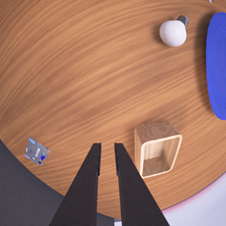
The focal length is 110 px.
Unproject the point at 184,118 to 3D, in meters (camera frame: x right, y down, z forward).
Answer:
(0.140, 0.011, 0.187)

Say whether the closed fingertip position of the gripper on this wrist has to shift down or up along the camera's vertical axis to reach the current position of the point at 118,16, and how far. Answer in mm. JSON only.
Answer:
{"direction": "up", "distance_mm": 168}

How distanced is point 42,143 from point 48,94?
110mm

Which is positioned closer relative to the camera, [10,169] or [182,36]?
[182,36]

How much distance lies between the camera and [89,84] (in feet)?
0.50

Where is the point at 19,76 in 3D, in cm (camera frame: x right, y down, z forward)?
(-16.0, -6.2, 13.6)

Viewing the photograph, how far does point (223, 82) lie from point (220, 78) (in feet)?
0.06

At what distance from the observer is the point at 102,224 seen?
0.41 m

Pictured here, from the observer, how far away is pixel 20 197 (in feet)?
0.61

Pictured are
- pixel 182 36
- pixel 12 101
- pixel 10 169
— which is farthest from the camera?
pixel 10 169

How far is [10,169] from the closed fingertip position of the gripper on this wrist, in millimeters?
363

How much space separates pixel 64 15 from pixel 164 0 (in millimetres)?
157

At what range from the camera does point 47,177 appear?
0.809 ft

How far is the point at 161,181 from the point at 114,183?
0.15 meters

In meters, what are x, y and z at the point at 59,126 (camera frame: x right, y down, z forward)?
(-0.094, 0.024, 0.179)

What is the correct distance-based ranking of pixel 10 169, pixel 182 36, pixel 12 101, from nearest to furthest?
pixel 182 36, pixel 12 101, pixel 10 169

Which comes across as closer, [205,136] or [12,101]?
[12,101]

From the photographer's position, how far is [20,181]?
0.22 m

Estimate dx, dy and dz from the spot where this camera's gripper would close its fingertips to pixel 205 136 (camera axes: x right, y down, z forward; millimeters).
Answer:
(249, 28, 101)

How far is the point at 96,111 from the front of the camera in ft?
0.56

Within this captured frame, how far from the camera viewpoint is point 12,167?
0.738 feet

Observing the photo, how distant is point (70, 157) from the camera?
211 mm

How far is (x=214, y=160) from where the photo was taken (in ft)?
0.93

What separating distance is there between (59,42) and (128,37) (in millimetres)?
98

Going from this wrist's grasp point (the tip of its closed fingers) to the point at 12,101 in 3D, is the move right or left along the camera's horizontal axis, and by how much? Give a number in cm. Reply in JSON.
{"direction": "left", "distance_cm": 18.9}

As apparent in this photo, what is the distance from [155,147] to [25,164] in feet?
1.14
